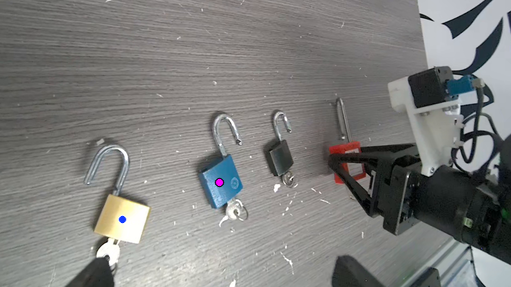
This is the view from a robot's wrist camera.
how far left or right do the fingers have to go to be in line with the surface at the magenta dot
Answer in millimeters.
2 millimeters to the right

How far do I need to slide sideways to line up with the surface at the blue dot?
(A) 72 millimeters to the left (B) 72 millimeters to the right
A

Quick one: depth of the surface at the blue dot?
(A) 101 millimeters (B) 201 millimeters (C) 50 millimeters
B

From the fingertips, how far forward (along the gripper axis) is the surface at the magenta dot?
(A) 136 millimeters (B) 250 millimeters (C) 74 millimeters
A

